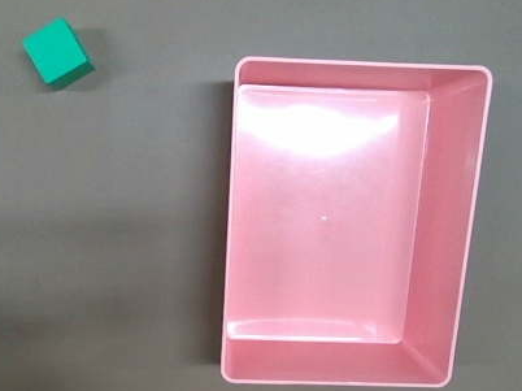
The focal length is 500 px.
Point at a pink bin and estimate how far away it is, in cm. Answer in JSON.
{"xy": [459, 227], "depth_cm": 51.2}
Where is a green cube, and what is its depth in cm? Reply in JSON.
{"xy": [57, 53], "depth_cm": 49.8}
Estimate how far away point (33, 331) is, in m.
0.615
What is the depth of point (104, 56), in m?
0.549
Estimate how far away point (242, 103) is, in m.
0.561
